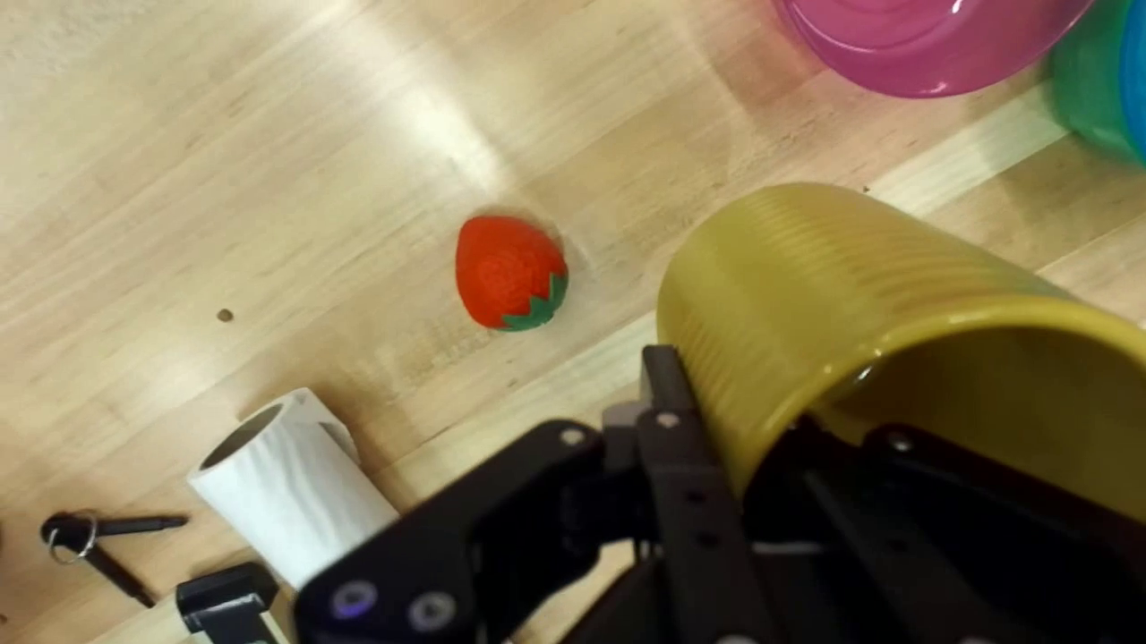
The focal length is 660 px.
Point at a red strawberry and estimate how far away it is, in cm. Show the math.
Location: (501, 272)
Edges: (511, 216), (511, 331)
Apparent size = 331 - 216 = 115 px
Actual size ≈ 4.6 cm
Depth = focal length · actual size / apparent size = 660 · 4.6 / 115 = 26.4 cm
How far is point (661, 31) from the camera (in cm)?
26.3
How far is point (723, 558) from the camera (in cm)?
8.3
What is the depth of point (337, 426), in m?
0.297
